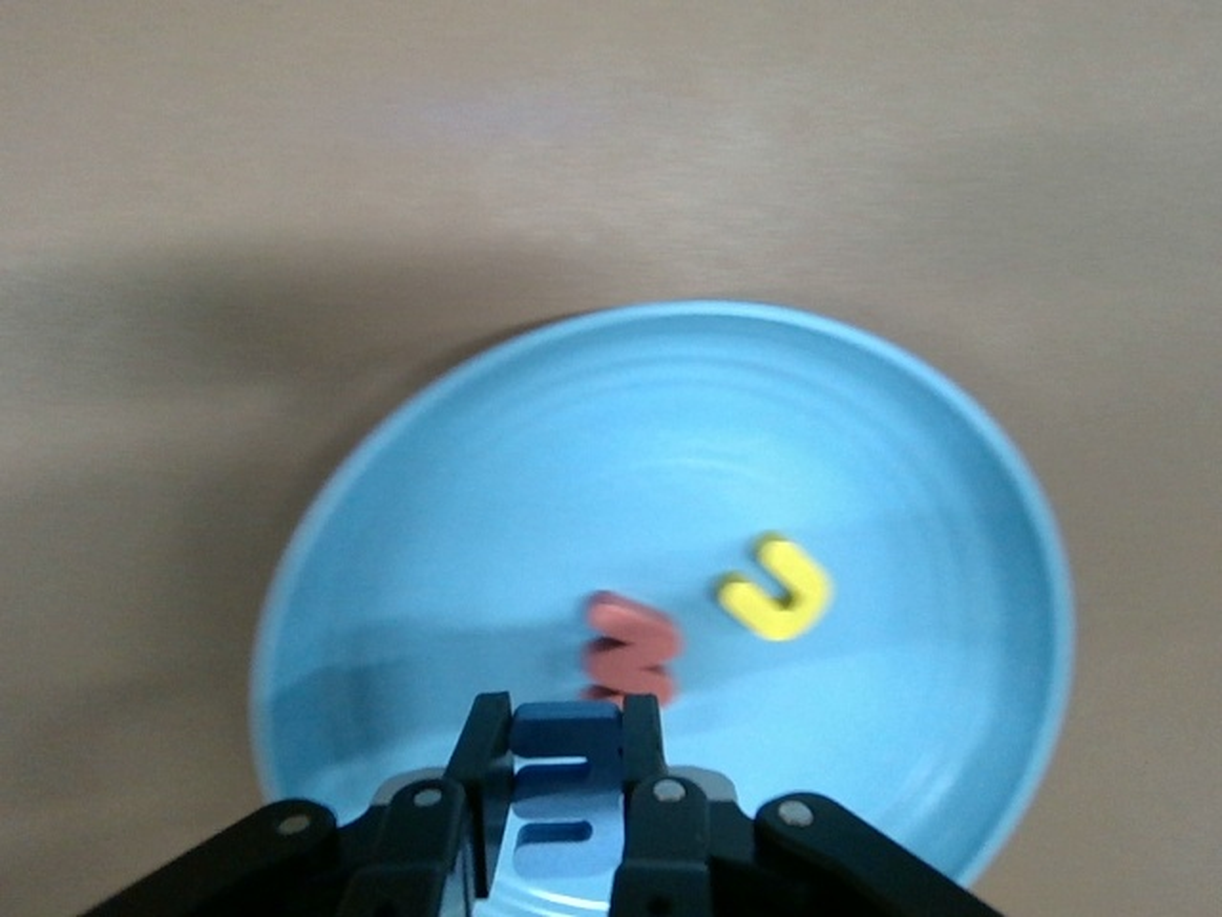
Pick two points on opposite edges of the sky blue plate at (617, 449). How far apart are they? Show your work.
Physical size ≈ 18.2 cm
Opposite edges: (294, 536), (1069, 614)
Apparent size = √((1069 - 294)² + (614 - 536)²) = 779 px
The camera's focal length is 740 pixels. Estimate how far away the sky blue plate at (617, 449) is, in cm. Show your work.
Distance = focal length × physical size / apparent size = 740 × 18.2 / 779 = 17.3 cm
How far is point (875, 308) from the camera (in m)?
0.181
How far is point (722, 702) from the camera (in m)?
0.199
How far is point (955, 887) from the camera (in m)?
0.094
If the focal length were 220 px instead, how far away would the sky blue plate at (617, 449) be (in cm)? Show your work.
Distance = focal length × physical size / apparent size = 220 × 18.2 / 779 = 5.1 cm
